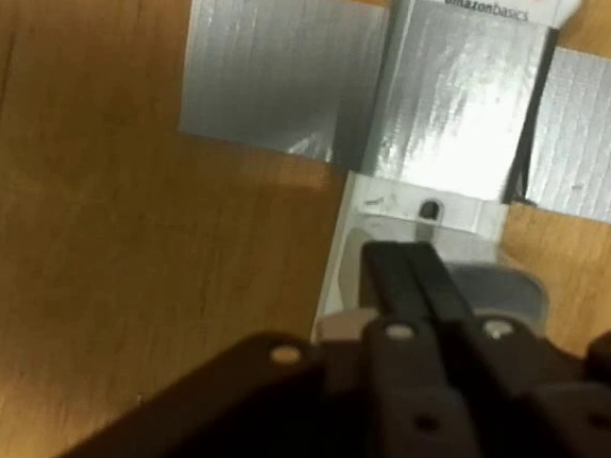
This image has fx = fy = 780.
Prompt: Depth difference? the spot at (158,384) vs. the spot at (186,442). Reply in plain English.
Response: It's 6.1 inches deeper.

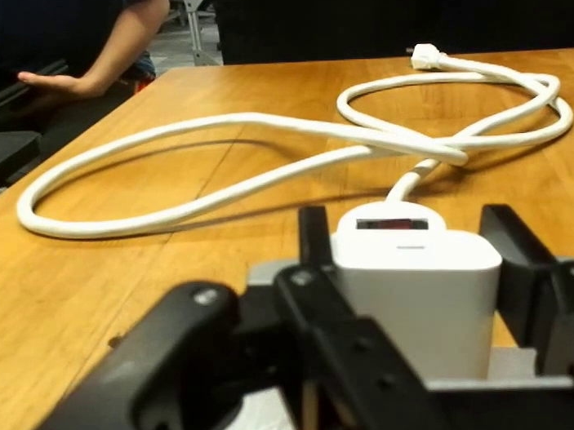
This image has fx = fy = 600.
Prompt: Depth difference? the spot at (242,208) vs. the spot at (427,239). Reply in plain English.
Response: It's 8.5 inches deeper.

